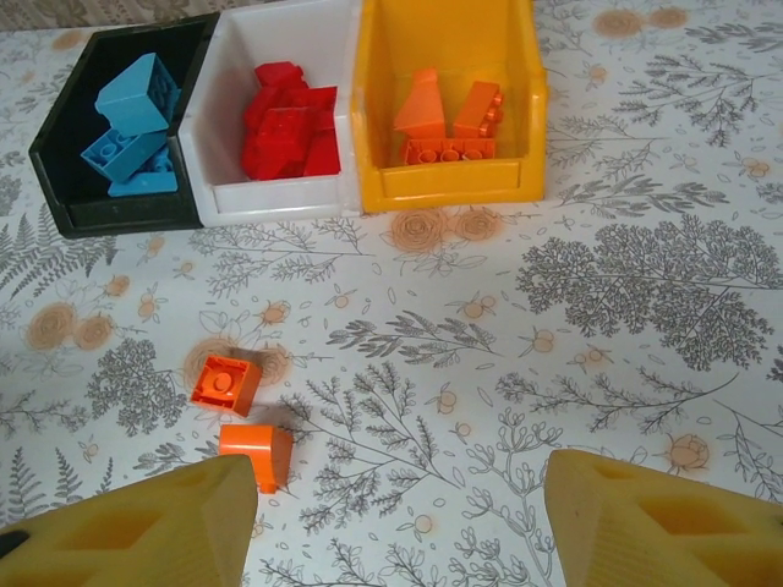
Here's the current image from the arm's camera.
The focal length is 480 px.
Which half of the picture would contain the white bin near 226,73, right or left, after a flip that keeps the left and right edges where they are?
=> left
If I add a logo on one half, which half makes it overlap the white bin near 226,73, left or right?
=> left
